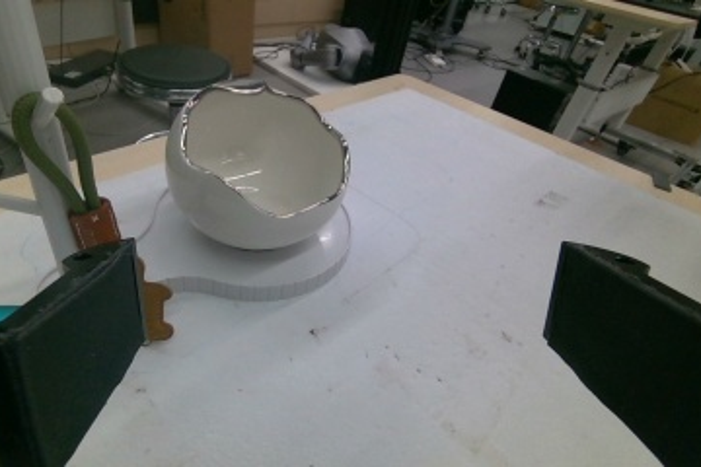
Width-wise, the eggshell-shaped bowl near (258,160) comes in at 13.1 centimetres.
